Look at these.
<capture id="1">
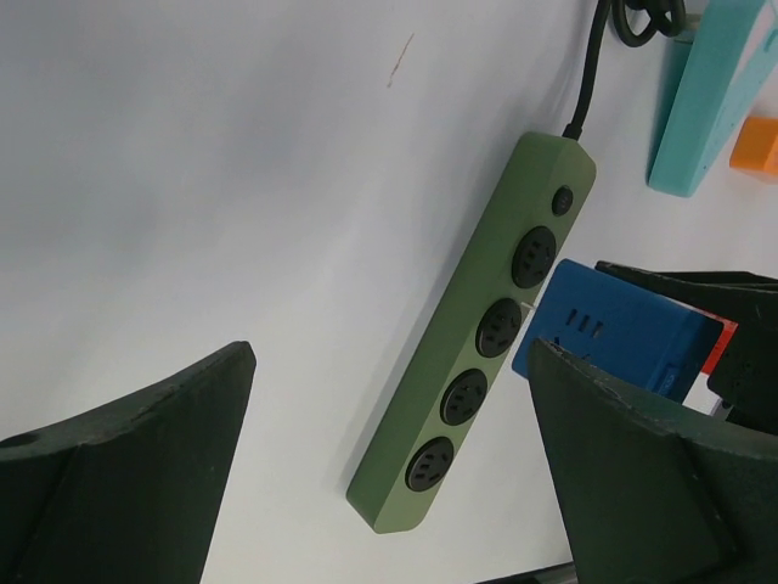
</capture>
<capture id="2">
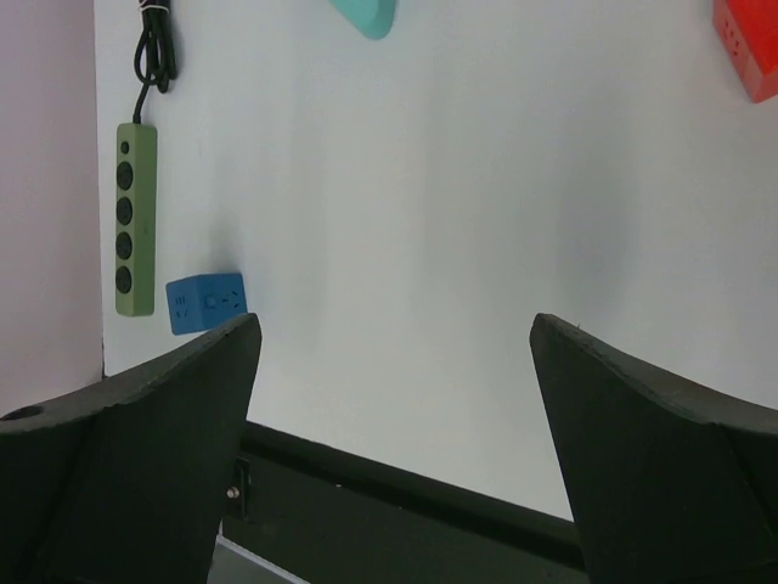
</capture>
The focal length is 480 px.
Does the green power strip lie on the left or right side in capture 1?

Right

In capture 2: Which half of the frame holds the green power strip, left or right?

Left

